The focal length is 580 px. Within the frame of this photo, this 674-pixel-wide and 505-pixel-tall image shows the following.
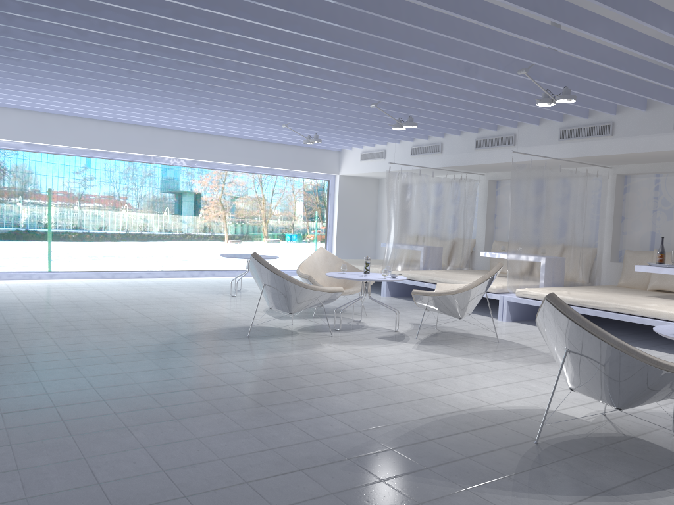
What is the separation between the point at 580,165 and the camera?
315 inches

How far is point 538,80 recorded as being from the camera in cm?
540

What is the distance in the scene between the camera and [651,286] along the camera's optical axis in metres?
7.12

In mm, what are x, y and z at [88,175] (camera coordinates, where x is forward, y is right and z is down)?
(10505, -4472, -1380)

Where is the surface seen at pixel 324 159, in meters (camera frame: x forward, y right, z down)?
(11.20, -0.25, -1.79)

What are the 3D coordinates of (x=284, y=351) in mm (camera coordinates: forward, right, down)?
(4699, -421, 798)

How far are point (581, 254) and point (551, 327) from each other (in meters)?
5.11

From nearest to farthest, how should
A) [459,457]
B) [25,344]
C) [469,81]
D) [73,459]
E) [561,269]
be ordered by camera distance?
[73,459], [459,457], [25,344], [469,81], [561,269]

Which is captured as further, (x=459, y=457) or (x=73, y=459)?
(x=459, y=457)

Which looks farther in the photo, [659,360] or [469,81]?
[469,81]

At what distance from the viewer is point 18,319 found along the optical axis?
5.53 metres

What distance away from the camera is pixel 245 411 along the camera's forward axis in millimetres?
3192

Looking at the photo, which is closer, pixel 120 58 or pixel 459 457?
pixel 459 457

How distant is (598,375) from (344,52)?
3.40 metres

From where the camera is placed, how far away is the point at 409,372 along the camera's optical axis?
13.8ft

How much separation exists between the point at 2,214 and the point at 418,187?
6931mm

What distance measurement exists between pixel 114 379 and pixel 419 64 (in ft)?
11.5

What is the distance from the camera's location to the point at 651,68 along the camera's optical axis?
5.18 metres

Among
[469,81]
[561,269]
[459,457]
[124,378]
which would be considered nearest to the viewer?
[459,457]

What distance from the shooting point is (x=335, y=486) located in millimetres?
2333

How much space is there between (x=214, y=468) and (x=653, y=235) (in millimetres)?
6992

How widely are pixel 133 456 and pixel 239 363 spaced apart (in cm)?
170

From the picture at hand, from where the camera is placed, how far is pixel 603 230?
7854 mm
